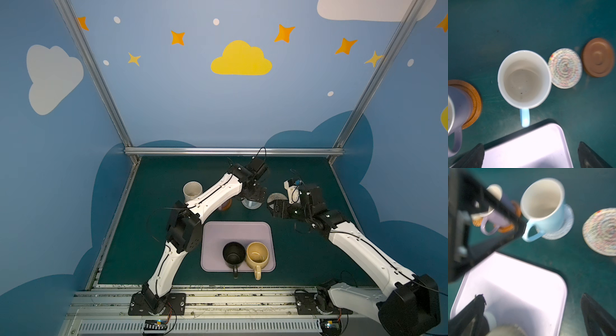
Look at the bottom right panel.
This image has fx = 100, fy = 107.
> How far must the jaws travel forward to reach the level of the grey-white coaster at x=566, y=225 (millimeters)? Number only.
199
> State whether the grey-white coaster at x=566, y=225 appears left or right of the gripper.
right
